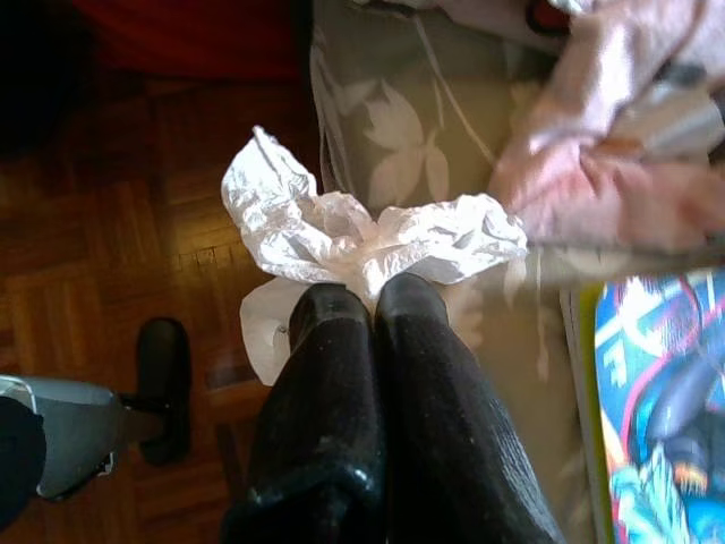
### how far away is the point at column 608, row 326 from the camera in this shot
8.9 inches.

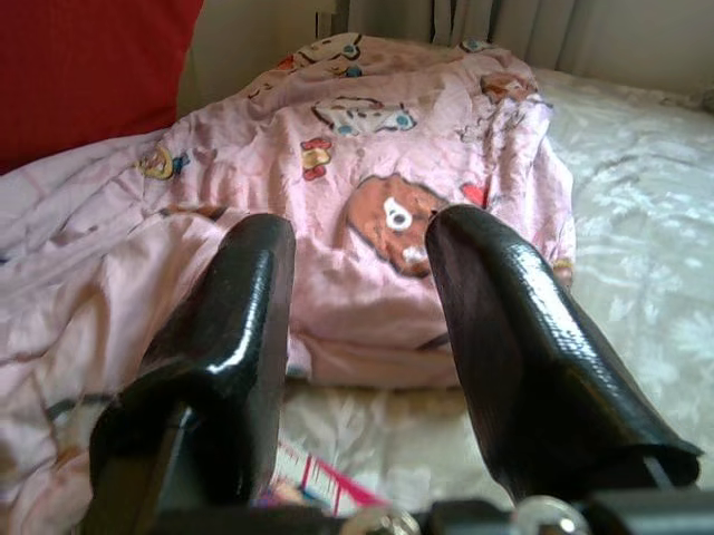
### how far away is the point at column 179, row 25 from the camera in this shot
26.9 inches.

